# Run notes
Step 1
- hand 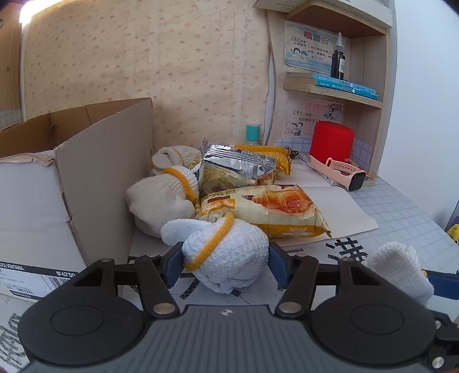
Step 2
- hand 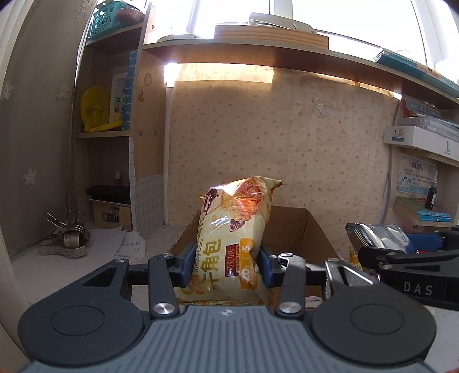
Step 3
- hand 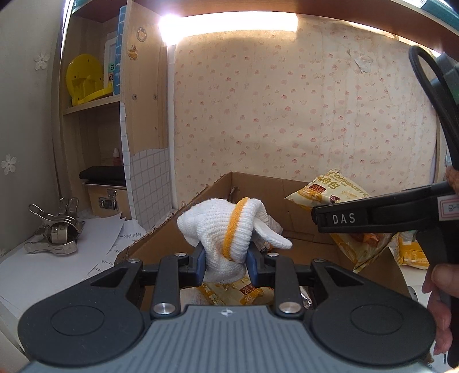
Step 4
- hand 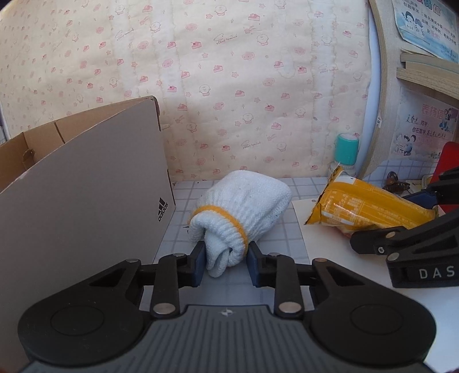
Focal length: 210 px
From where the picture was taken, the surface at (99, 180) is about 98 mm away.
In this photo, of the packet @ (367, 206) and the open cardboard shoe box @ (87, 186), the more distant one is the packet.
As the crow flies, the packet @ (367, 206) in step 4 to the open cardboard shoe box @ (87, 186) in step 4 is 182 mm.
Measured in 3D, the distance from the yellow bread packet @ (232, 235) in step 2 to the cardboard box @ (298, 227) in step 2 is 383 mm.
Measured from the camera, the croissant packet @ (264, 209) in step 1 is 174 mm away.
